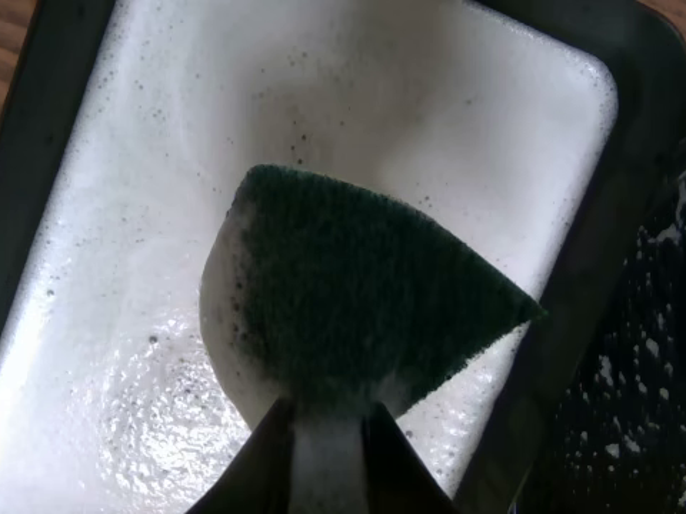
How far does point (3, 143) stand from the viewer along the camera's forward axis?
0.497 feet

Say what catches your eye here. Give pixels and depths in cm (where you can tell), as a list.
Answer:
- green sponge [353, 299]
- white tray [125, 214]: 16.1 cm

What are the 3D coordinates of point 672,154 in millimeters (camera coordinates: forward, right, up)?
(172, 121, 37)

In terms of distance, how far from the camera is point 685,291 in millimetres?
194

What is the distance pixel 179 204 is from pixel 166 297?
34mm

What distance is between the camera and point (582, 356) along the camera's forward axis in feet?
0.624

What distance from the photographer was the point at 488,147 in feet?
0.565

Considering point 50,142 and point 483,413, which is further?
point 483,413

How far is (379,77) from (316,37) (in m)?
0.026

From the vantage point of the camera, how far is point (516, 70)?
0.558 ft

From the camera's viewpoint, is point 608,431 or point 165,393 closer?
point 165,393

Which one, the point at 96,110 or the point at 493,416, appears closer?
the point at 96,110

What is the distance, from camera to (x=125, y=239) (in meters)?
0.162

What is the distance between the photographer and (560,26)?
16.5cm

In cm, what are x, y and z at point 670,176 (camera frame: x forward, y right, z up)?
(18.6, 12.9, 3.2)

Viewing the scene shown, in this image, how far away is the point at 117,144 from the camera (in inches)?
6.23

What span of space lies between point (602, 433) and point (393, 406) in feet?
0.518

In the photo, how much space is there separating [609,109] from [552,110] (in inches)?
0.86
